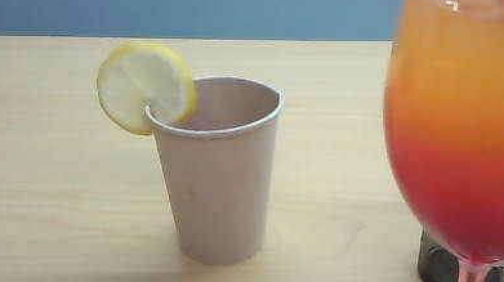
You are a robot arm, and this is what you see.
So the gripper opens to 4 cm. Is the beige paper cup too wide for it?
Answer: Yes
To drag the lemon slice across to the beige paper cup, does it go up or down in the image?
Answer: Down
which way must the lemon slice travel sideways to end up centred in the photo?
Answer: Right
